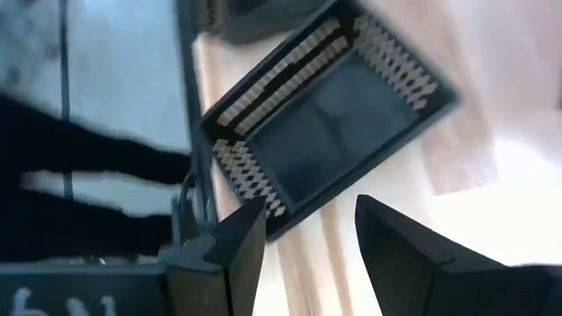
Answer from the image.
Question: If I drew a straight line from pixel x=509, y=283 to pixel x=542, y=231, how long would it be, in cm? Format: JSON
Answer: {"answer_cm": 20.8}

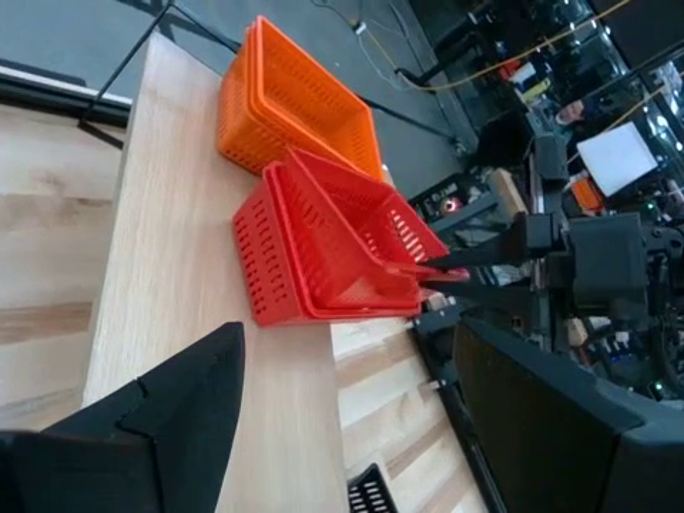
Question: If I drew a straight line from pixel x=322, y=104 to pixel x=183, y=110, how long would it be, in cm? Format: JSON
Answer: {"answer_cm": 15.5}

